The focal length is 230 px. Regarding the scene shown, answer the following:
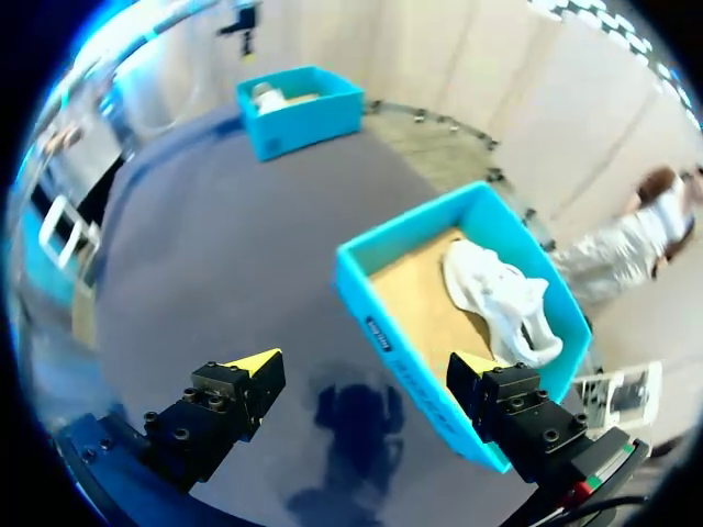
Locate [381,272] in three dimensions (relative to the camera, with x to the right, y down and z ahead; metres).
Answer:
(0.026, 0.005, 0.416)

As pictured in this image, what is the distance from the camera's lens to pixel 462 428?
0.672 ft

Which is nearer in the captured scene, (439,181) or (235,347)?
(235,347)

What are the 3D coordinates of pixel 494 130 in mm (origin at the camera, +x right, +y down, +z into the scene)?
(1498, -1643, 2043)

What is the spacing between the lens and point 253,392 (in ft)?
0.257

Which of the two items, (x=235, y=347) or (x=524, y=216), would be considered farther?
(x=524, y=216)

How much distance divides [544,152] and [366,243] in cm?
191.6

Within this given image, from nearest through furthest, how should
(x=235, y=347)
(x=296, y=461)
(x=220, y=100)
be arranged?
1. (x=296, y=461)
2. (x=235, y=347)
3. (x=220, y=100)

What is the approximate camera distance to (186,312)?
1.107ft

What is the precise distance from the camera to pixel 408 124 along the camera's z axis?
2057 millimetres

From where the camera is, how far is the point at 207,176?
48.3 centimetres

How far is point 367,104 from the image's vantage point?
2.122 metres

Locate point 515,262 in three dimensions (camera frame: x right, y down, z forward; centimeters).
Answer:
(28.7, -1.4, 38.1)

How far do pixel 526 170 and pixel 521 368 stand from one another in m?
2.127

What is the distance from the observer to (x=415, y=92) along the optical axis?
74.47 inches

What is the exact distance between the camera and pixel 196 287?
1.186ft

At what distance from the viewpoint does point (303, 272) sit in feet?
1.324

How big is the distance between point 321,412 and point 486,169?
7.714ft

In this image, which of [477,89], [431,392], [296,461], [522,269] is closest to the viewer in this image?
[431,392]

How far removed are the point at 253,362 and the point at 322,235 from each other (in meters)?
0.367

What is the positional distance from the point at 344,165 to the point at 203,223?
368 mm

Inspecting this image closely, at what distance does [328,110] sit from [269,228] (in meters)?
0.349

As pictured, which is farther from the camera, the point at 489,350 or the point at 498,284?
the point at 489,350
